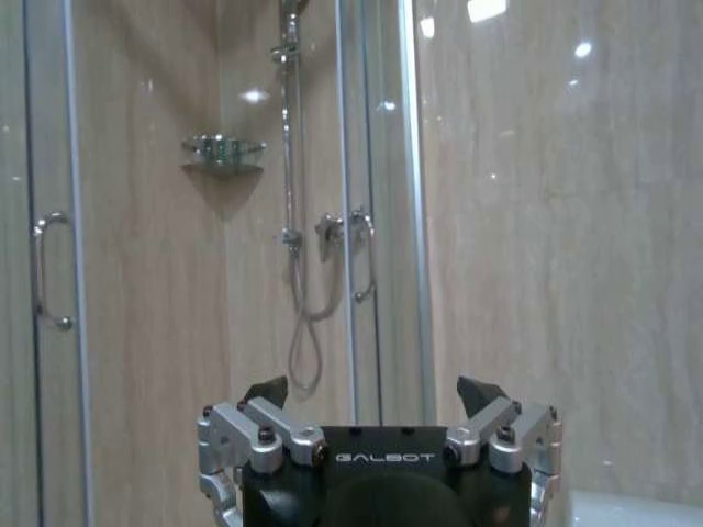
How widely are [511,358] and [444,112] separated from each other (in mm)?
624

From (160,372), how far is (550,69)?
1468mm

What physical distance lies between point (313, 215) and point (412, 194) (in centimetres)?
40.1

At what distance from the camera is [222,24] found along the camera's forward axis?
1530 mm

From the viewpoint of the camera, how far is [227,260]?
154.1 cm

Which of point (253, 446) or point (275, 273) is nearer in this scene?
point (253, 446)

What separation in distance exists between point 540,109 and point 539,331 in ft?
1.62

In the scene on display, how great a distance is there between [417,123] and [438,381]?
0.64m

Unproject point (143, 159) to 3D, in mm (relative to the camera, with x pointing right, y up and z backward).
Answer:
(-728, 286, -1226)

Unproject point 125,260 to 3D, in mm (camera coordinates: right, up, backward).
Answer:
(-747, 23, -1160)

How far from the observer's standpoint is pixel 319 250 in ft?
4.48

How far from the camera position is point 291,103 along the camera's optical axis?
139.8 centimetres

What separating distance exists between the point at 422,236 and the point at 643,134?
24.63 inches

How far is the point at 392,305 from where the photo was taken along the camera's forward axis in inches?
49.11

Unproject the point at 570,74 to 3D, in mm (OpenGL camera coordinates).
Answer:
(622, 422, -1014)

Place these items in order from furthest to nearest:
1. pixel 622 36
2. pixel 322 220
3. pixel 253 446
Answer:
1. pixel 322 220
2. pixel 622 36
3. pixel 253 446

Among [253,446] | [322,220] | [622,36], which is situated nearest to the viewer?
[253,446]

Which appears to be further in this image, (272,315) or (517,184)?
(272,315)

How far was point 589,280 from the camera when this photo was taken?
100.5cm

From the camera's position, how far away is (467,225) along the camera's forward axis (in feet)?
3.75

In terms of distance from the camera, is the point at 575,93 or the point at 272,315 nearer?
the point at 575,93

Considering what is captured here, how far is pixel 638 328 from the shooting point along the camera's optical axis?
0.96 m

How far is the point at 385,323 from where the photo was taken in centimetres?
125.2
